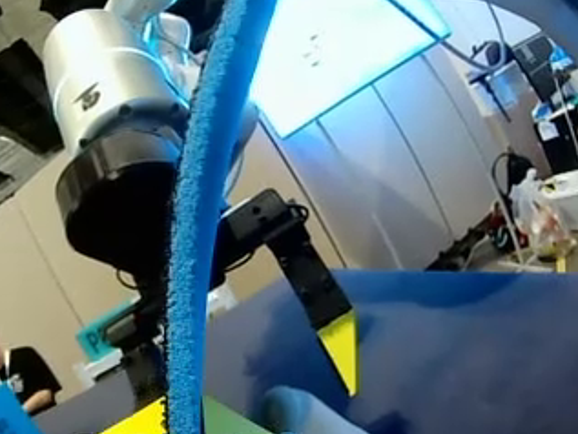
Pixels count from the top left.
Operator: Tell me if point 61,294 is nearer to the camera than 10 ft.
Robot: Yes
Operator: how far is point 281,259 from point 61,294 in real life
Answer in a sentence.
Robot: Point 61,294 and point 281,259 are 8 ft apart.
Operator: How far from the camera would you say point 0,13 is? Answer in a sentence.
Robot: The estimated depth of point 0,13 from the camera is 12 ft.
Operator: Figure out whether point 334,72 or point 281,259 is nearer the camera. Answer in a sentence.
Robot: Measured from the camera, the closer of point 281,259 and point 334,72 is point 281,259.
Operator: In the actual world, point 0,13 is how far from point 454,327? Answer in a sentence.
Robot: The vector from point 0,13 to point 454,327 has a length of 19 ft.
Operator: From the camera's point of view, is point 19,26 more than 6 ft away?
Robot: Yes
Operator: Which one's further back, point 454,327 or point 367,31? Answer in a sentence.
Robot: Checking point 454,327 against point 367,31, the farther from the camera turns out to be point 367,31.
